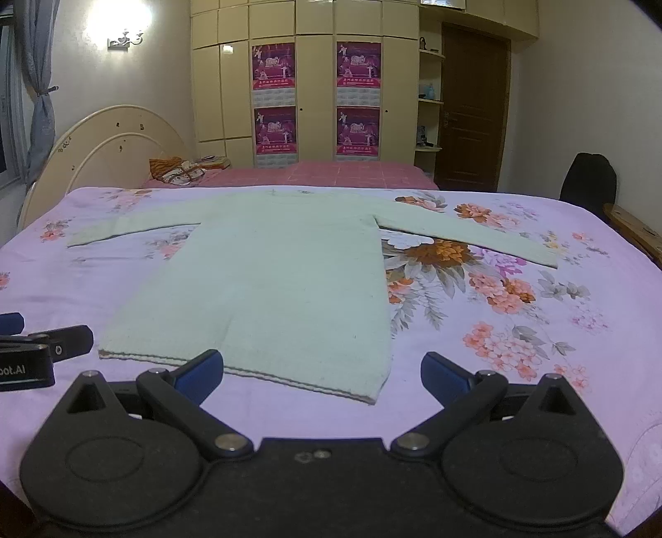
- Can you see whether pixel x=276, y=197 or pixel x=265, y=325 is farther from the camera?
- pixel x=276, y=197
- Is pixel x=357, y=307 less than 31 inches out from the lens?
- yep
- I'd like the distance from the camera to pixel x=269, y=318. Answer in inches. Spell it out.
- fourteen inches
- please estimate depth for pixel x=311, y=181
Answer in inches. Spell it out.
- seventy-three inches
